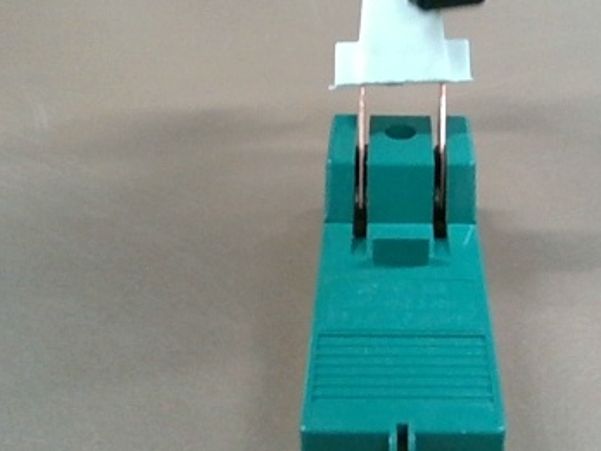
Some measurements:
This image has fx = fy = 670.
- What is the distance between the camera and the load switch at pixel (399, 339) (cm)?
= 15.2
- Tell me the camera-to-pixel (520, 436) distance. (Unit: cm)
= 16.1
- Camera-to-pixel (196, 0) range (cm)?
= 43.4
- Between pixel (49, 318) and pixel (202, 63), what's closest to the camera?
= pixel (49, 318)
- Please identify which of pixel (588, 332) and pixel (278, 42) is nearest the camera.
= pixel (588, 332)
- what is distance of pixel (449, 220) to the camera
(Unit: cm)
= 18.3
